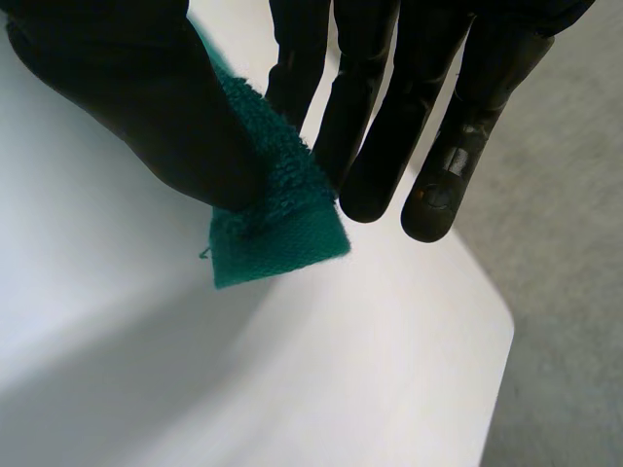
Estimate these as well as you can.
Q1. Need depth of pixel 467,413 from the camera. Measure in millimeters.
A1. around 471 millimeters

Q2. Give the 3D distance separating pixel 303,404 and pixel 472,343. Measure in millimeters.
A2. around 340 millimeters

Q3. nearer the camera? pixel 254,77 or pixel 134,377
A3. pixel 134,377

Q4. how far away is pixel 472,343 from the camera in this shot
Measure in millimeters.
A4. around 558 millimeters

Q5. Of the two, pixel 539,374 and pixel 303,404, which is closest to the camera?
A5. pixel 303,404

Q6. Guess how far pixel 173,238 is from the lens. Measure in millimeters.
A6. around 319 millimeters

